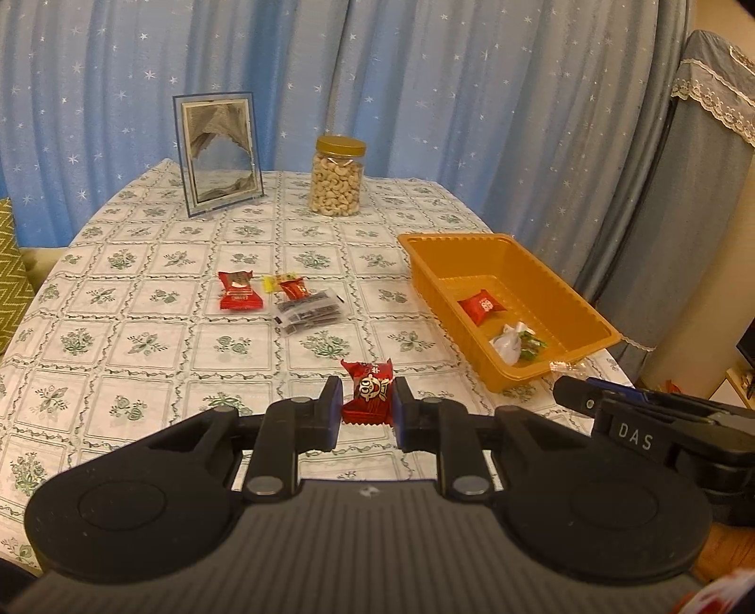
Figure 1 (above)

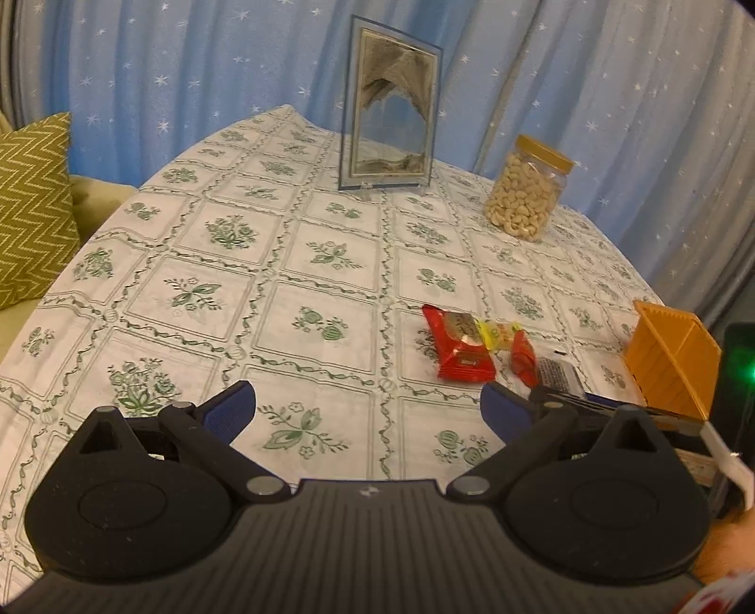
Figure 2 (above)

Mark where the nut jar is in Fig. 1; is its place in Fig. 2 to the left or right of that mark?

Right

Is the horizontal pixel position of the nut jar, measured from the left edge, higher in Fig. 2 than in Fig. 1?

Yes

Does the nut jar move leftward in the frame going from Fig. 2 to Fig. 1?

Yes

